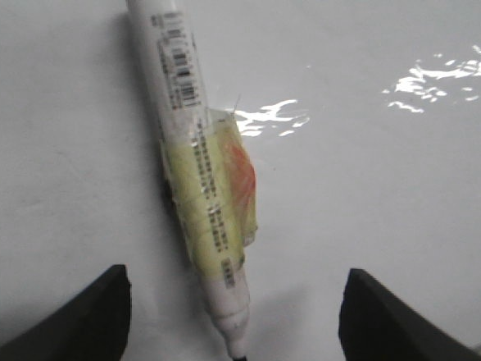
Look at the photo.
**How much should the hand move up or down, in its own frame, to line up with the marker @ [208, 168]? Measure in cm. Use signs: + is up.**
3.3

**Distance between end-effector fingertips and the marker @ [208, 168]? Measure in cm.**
3.8

